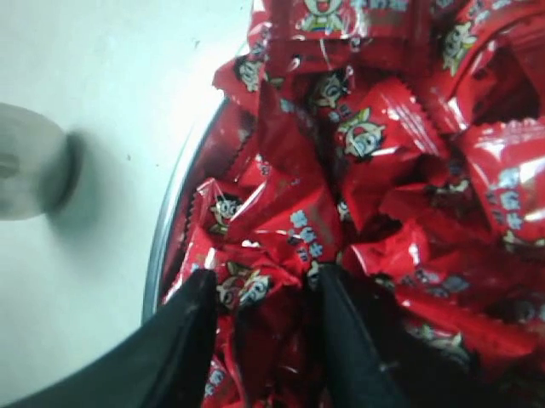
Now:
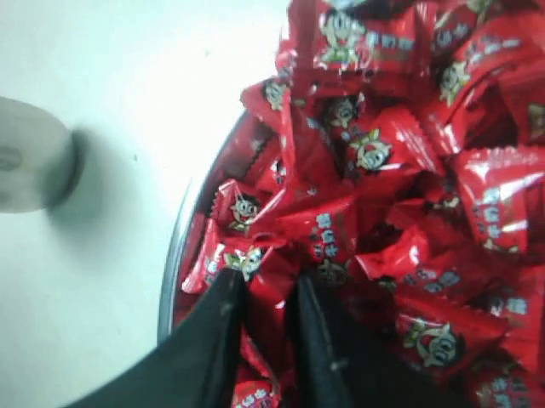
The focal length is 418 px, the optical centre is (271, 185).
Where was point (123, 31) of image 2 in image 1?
[114, 26]
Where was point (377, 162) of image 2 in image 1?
[369, 147]
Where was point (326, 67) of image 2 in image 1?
[305, 37]
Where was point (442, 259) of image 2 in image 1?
[446, 261]
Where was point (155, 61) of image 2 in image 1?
[145, 54]
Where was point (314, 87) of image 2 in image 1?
[294, 61]
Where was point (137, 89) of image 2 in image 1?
[129, 85]
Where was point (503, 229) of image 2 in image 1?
[526, 218]
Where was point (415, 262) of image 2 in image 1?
[415, 261]
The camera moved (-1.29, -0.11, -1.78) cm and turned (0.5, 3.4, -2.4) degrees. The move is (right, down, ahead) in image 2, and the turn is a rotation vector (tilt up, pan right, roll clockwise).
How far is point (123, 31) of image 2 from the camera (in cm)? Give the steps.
Same point in image 1: (114, 26)
Lens distortion: small
Without the rotation = (114, 26) rotated by (-0.5, -3.4, 2.4) degrees = (93, 19)
Shift in x = 93 − 123 = -30 px
Pixels from centre = 93 − 271 = -178 px
Depth = (focal length × move right − pixels from centre × move ahead) / shift = (418 × (-1.29) − (-178) × (-1.78)) / (-30) = (-539.22 − 316.84) / (-30) = -856.06 / (-30) = 28.5 cm
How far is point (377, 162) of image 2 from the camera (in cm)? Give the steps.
Same point in image 1: (369, 147)
Lens distortion: small
Without the rotation = (369, 147) rotated by (-0.5, -3.4, 2.4) degrees = (345, 155)
Shift in x = 345 − 377 = -32 px
Pixels from centre = 345 − 271 = 74 px
Depth = (focal length × move right − pixels from centre × move ahead) / shift = (418 × (-1.29) − 74 × (-1.78)) / (-32) = (-539.22 − (-131.72)) / (-32) = -407.5 / (-32) = 12.7 cm
